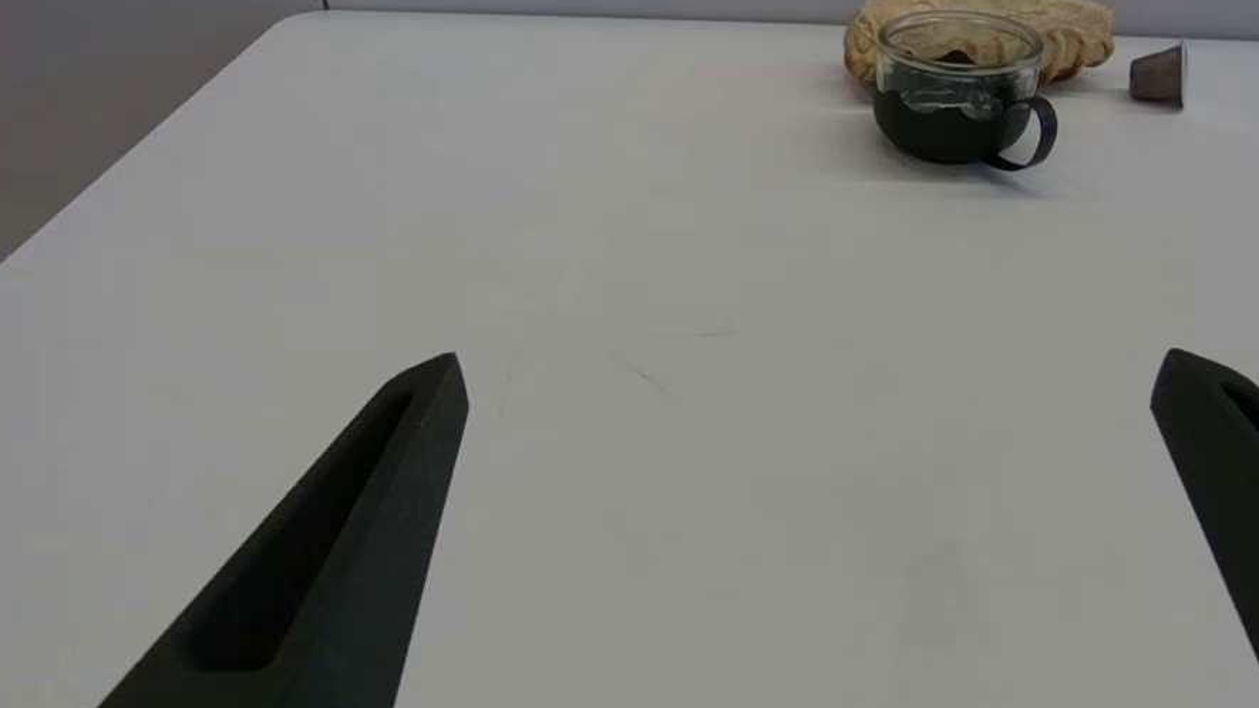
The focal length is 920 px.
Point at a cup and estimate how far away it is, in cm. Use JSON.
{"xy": [958, 103], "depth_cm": 41.1}
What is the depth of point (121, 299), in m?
0.340
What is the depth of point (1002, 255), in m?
0.380
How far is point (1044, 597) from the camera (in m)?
0.246
